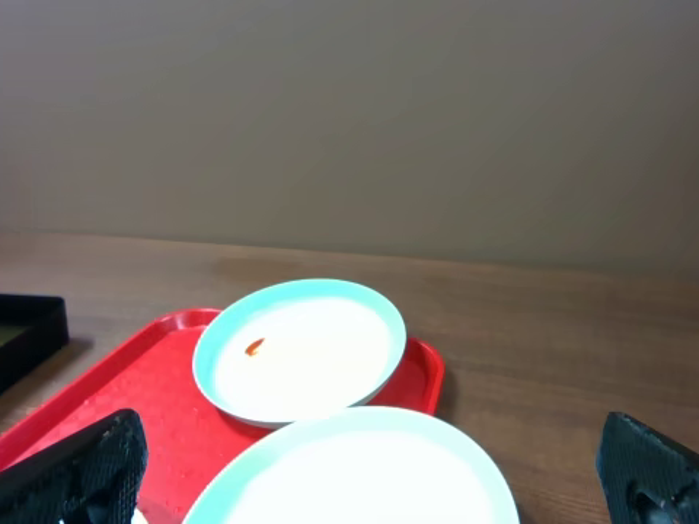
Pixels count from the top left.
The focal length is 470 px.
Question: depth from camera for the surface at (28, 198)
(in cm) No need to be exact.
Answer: 80 centimetres

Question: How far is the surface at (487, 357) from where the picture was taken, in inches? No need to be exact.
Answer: 17 inches

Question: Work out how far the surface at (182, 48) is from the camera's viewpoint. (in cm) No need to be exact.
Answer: 61 centimetres

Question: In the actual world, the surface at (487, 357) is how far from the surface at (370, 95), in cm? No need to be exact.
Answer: 34 centimetres

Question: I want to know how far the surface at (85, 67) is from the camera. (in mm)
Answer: 668 millimetres

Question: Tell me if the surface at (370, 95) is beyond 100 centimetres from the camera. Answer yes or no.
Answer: no

